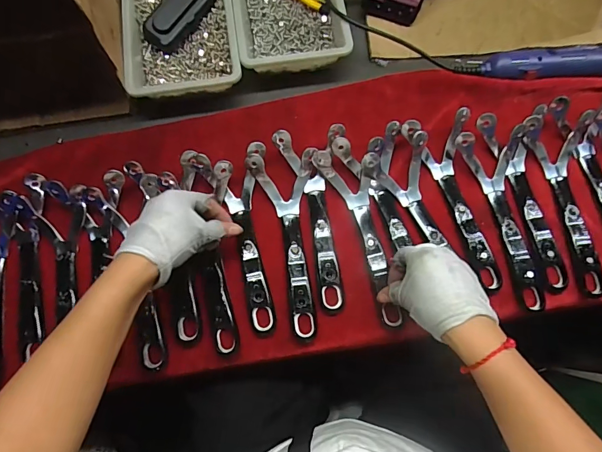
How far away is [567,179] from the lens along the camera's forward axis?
0.502m

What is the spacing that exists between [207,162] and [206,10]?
23.1cm

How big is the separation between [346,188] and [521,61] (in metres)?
0.280

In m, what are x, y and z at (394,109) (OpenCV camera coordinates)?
(0.124, -0.155, 0.520)

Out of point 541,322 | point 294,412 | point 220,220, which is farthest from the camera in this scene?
point 541,322

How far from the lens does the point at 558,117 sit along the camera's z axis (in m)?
0.504

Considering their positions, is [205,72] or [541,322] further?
[541,322]

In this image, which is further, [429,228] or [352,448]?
[429,228]

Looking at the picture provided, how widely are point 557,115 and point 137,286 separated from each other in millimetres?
531

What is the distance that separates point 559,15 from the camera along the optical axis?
0.565m

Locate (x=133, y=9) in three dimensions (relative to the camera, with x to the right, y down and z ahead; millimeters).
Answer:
(-228, -295, 527)

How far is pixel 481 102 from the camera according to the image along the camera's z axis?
1.664 ft

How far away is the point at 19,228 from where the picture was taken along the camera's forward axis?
0.470 meters

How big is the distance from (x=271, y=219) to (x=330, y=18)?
29.5 cm

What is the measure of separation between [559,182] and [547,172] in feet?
0.058

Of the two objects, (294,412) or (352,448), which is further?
(294,412)

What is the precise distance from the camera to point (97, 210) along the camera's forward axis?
47.6 cm

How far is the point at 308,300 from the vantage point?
0.450m

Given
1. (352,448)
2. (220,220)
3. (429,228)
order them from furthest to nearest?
(429,228) → (220,220) → (352,448)

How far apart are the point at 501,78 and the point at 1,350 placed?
68.2 centimetres

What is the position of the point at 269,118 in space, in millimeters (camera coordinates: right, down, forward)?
(-42, -144, 521)

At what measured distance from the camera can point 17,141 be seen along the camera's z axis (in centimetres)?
51.3

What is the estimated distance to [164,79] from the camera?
1.713 ft
